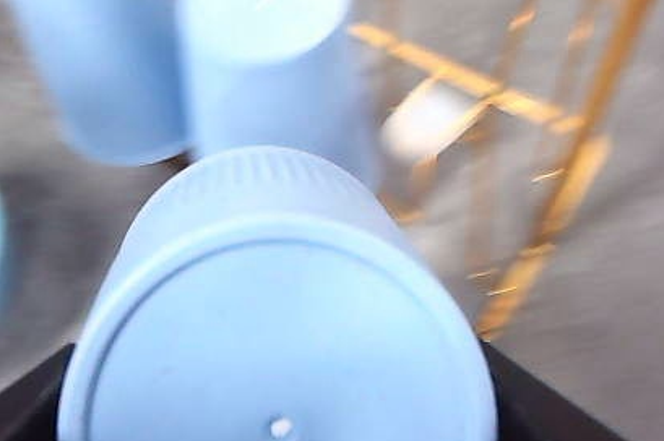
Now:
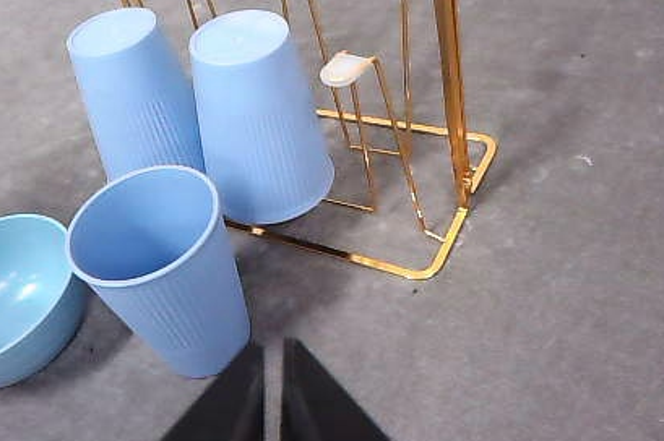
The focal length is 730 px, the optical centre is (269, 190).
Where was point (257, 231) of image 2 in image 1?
hidden
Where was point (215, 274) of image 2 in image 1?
hidden
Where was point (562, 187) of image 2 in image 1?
out of view
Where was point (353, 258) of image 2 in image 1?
hidden
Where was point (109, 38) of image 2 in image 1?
out of view
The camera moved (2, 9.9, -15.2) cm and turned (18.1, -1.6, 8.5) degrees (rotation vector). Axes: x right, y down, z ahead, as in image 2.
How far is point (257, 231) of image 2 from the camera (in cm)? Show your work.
In image 1: hidden, so can't triangulate
Depth by eye ≈ 49.8 cm
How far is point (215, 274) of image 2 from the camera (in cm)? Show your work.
In image 1: hidden, so can't triangulate
Depth by eye ≈ 37.5 cm
